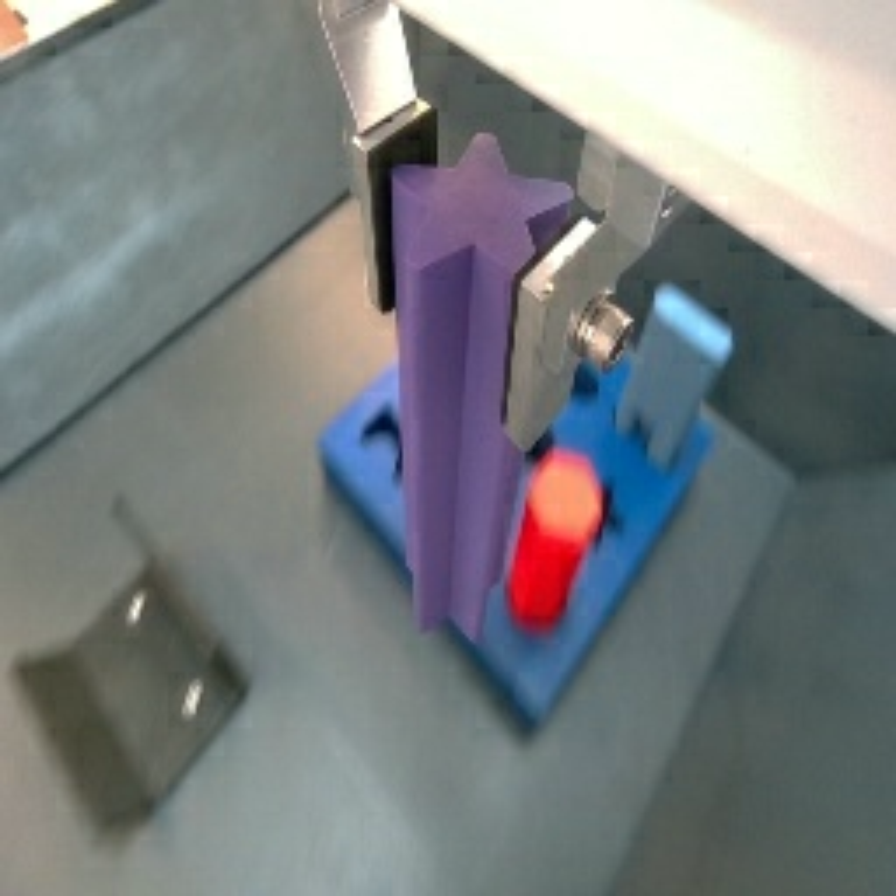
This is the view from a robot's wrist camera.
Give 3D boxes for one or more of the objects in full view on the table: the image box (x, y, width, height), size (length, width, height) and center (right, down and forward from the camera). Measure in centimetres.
metal bracket: [14, 553, 234, 277]; [12.0, 10.5, 6.2]; [-22.0, 11.6, 37.1] cm

